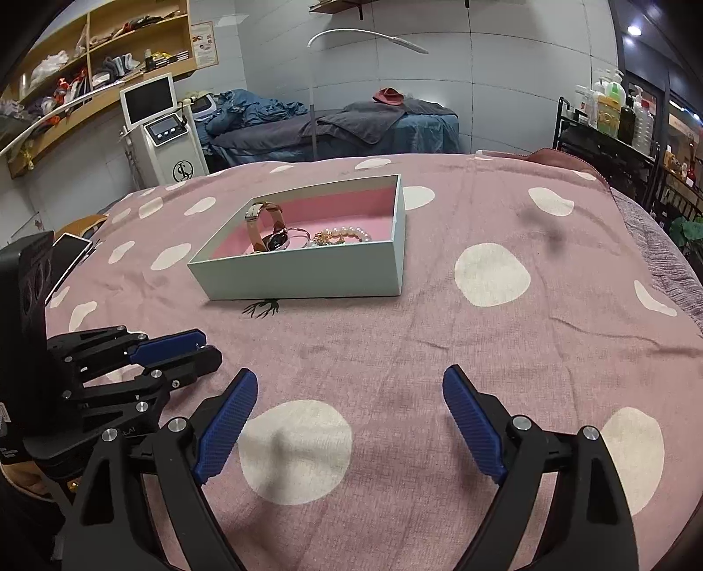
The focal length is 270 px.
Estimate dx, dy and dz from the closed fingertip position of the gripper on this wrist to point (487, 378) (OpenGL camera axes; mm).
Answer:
(77, -11, -6)

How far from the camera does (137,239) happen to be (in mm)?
406

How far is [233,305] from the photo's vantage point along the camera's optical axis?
24.1cm

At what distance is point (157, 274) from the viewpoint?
0.973 feet

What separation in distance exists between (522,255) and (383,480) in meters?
0.210

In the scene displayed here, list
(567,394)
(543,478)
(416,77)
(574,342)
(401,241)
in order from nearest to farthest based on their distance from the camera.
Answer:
1. (543,478)
2. (567,394)
3. (574,342)
4. (401,241)
5. (416,77)

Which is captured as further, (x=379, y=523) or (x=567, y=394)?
(x=567, y=394)

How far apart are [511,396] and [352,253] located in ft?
0.452

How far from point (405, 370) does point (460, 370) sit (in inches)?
2.06

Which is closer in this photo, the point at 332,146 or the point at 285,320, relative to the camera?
the point at 285,320

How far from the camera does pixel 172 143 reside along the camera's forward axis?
1.063 meters

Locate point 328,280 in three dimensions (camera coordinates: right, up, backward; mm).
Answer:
(-17, 12, -207)

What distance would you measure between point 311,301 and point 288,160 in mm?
1106

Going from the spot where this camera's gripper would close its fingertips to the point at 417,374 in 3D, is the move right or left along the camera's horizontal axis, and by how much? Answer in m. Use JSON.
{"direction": "right", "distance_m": 0.038}

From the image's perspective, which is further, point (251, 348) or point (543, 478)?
point (251, 348)

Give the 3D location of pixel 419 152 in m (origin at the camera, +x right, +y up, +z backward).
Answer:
(0.250, 0.525, -0.862)

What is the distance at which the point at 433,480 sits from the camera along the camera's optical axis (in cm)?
10.1

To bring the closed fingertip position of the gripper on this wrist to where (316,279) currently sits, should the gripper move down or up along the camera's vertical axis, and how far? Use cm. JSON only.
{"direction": "up", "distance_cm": 5.0}

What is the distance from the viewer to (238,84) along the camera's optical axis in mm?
1983

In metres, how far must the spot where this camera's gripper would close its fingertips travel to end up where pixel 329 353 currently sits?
0.051

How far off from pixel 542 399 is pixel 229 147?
1891 mm

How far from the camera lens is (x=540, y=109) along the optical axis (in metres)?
0.763

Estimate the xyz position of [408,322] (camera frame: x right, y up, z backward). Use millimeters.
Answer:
(40, -18, -183)

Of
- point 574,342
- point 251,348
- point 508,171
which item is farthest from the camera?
point 508,171

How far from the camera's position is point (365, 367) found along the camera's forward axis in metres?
0.163

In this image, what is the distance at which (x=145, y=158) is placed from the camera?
3.290ft

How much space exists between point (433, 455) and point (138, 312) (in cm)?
32.4
